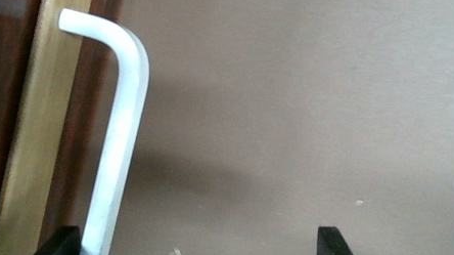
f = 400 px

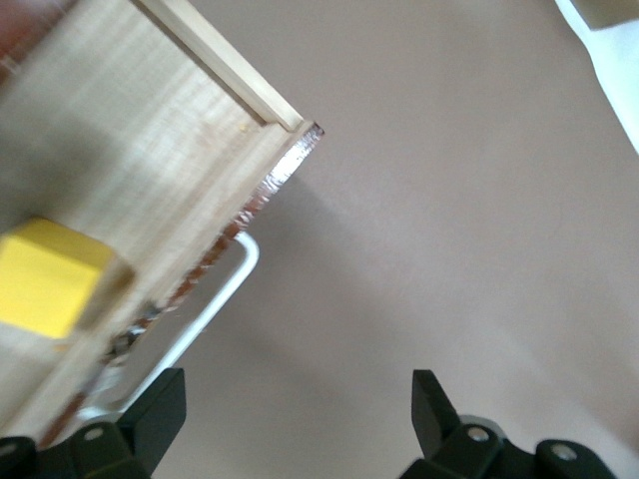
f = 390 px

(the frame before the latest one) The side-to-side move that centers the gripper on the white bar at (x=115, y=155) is 0.027 m left.
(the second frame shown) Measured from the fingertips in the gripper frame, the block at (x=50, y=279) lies 0.147 m left, 0.036 m up and 0.060 m forward.
